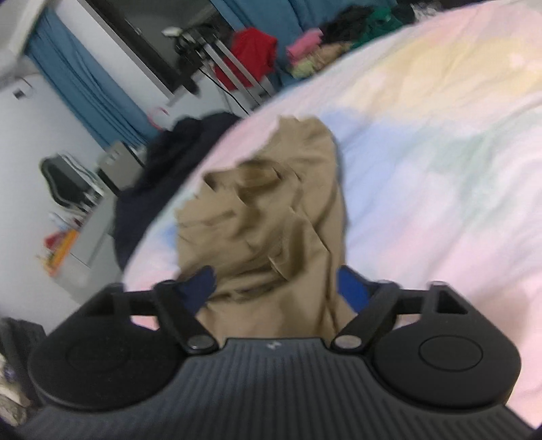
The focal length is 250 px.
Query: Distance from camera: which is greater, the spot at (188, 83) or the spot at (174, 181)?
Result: The spot at (188, 83)
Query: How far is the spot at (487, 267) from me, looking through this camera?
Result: Approx. 13.7cm
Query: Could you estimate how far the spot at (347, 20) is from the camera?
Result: Approx. 100.2cm
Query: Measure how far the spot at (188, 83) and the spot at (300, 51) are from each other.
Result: Approx. 87.7cm
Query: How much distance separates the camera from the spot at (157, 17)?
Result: Approx. 125.1cm
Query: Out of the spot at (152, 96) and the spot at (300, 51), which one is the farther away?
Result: The spot at (152, 96)
